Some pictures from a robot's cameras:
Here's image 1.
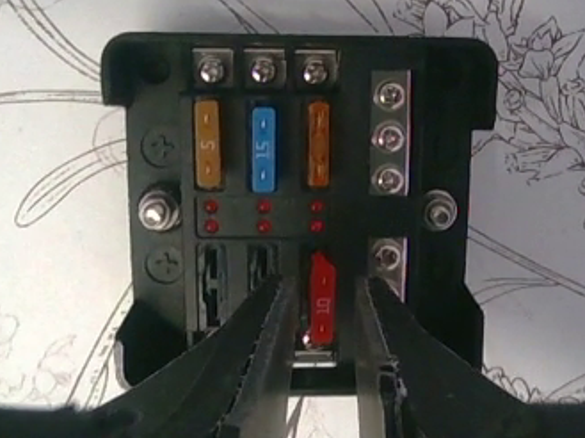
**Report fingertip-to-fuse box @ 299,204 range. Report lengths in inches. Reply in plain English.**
Something like 1.0 inches.

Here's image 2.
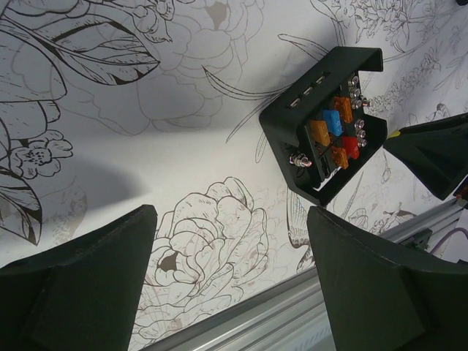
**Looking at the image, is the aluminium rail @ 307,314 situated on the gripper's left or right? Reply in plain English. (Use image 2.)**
Right, I think.

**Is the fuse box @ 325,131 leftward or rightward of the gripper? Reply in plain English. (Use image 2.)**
Right, I think.

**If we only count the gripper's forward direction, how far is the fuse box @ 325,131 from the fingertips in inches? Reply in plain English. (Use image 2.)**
It's 2.3 inches.

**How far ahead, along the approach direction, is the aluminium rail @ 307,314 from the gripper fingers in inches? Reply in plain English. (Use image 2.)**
Around 0.6 inches forward.

